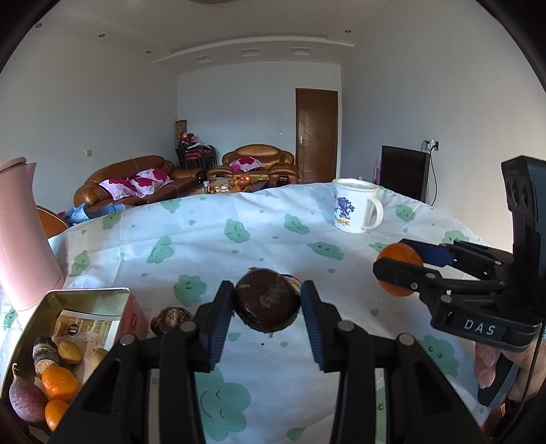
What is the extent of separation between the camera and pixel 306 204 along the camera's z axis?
0.46m

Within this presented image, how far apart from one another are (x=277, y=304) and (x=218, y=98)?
4.71 m

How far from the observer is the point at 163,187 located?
2.53 m

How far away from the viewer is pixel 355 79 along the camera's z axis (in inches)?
101.15

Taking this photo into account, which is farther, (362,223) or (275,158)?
(275,158)

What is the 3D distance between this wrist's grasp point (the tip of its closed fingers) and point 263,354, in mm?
85

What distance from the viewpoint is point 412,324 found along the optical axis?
178 millimetres

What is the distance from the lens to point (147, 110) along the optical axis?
9.316 ft

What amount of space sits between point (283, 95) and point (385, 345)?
14.962 ft

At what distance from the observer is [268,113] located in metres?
3.78

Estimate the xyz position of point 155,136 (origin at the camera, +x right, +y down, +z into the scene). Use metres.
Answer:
(-2.110, -1.842, 3.224)

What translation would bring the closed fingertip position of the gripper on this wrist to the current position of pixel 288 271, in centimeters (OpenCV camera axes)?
(3.1, 1.8, 15.8)

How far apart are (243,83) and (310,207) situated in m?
4.38

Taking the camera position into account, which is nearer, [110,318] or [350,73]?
[110,318]

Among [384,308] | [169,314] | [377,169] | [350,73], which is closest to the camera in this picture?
[169,314]

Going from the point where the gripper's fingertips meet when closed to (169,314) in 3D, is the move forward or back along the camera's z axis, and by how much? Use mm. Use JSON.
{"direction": "forward", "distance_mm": 47}

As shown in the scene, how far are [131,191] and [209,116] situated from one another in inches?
109.17

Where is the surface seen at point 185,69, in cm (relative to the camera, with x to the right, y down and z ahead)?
(-178.8, -357.6, 323.6)

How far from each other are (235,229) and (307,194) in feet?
0.64

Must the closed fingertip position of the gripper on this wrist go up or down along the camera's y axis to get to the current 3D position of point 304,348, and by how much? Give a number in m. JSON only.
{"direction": "down", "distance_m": 0.073}

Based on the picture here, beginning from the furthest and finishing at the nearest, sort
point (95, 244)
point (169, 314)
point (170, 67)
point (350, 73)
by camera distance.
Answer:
point (170, 67) > point (350, 73) > point (95, 244) > point (169, 314)

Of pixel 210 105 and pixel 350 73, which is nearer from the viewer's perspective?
pixel 350 73

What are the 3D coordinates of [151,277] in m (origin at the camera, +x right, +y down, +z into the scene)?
(-0.171, 0.064, 0.269)

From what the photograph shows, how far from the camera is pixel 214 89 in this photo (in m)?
3.58

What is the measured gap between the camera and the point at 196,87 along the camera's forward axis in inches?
140.48

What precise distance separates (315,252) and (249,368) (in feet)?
0.70

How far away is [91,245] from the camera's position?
0.29m
